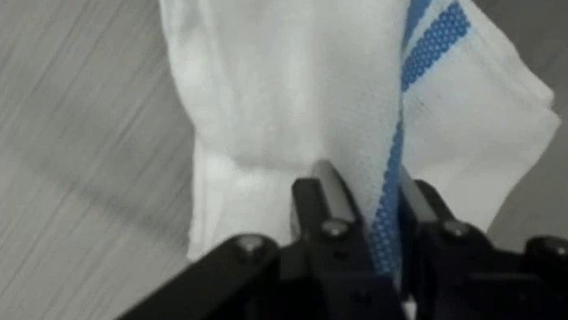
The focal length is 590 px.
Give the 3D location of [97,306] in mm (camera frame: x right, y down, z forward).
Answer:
(-75, 58, 234)

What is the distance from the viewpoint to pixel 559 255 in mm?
123

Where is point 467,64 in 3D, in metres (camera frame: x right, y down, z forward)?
(0.045, -0.024, 0.149)

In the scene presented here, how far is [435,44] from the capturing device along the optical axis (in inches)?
5.73

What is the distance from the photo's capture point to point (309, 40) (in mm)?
145

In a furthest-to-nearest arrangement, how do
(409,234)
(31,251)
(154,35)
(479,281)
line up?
(31,251) → (154,35) → (409,234) → (479,281)

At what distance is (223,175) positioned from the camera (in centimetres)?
16.5

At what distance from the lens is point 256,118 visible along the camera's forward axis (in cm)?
15.5

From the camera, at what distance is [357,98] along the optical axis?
0.470 ft

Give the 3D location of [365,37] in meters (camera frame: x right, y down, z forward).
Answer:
(0.019, -0.029, 0.140)

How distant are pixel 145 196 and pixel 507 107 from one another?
0.13 meters

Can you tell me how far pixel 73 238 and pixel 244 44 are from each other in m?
0.12

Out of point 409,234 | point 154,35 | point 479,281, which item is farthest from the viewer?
point 154,35

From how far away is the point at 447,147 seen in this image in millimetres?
161

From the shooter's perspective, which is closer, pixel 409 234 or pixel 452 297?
pixel 452 297

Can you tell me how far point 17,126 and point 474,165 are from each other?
14.7 centimetres

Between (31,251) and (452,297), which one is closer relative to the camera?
(452,297)

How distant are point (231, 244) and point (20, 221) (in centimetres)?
12.6

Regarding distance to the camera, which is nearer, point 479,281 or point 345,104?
point 479,281

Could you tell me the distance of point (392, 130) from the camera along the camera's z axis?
142mm

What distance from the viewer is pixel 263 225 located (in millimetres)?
169

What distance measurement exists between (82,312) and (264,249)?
0.477 feet

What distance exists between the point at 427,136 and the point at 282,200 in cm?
4.2
